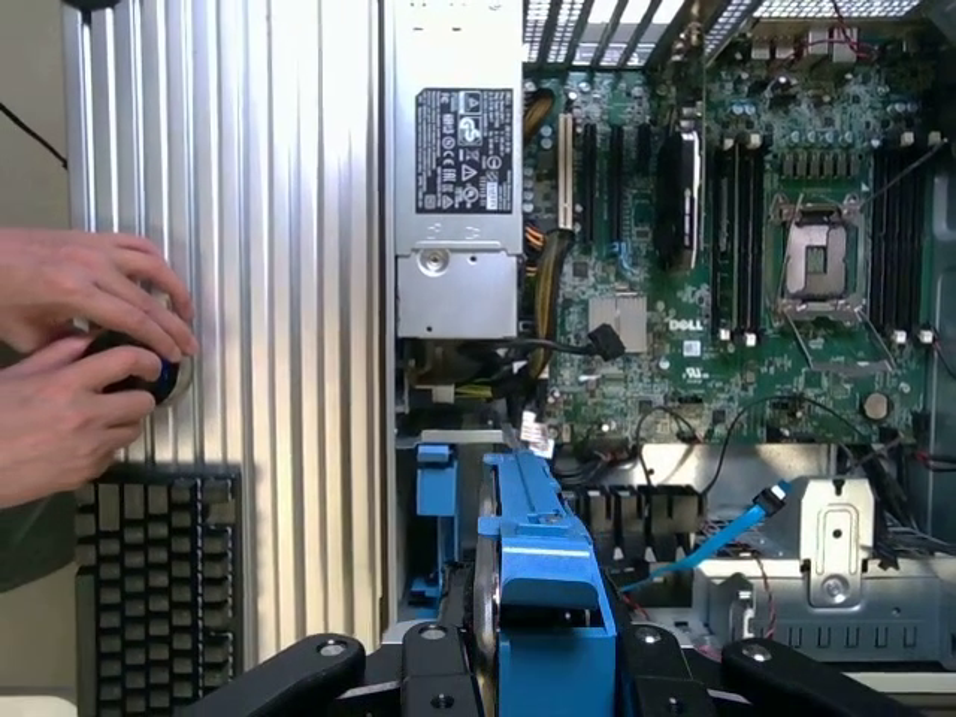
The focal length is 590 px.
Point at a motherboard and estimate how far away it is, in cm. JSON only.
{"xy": [798, 298], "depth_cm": 45.5}
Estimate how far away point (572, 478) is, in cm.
45.1
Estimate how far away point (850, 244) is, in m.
0.454
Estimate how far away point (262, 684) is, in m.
0.093
